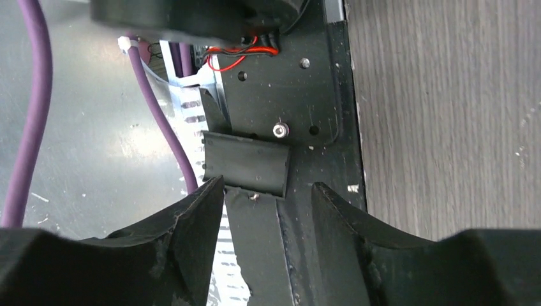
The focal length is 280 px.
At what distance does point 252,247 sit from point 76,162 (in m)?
0.176

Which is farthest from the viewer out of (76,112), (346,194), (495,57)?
(76,112)

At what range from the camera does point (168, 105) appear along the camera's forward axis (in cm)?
20.4

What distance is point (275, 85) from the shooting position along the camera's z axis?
0.169 metres

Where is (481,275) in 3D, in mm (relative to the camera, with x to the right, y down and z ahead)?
(25, 14, 32)

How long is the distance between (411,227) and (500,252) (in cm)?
16.1

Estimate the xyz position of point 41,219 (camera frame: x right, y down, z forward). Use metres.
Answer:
(-0.237, 0.068, 0.281)

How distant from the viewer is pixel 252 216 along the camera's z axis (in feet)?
0.669

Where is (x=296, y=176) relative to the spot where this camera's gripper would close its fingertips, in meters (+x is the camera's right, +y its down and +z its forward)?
(0.020, -0.001, 0.040)

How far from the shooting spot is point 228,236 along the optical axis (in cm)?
21.7

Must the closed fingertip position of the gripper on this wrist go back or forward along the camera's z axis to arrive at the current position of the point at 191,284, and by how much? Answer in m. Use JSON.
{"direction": "back", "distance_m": 0.063}

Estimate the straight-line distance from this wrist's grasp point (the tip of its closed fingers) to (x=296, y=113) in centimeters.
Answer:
5.0

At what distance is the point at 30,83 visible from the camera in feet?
0.782

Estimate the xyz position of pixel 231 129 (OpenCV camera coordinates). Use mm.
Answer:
(-27, -16, 187)

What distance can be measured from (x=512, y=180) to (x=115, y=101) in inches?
10.68

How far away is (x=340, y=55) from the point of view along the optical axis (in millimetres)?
161

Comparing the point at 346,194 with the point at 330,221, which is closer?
the point at 330,221

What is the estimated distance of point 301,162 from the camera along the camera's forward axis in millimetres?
185

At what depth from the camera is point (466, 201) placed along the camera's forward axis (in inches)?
6.40

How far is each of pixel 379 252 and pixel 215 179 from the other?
0.101m

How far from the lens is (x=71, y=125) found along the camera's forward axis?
0.778 feet

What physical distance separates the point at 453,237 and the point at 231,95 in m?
0.159

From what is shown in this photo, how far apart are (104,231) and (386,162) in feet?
0.837

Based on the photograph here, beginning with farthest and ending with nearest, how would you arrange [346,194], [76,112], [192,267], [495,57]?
1. [76,112]
2. [346,194]
3. [495,57]
4. [192,267]

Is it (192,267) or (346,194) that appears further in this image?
(346,194)

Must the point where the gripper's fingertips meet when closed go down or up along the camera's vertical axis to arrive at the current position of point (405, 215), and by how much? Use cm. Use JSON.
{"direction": "down", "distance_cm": 2.2}

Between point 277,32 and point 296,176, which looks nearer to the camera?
point 277,32
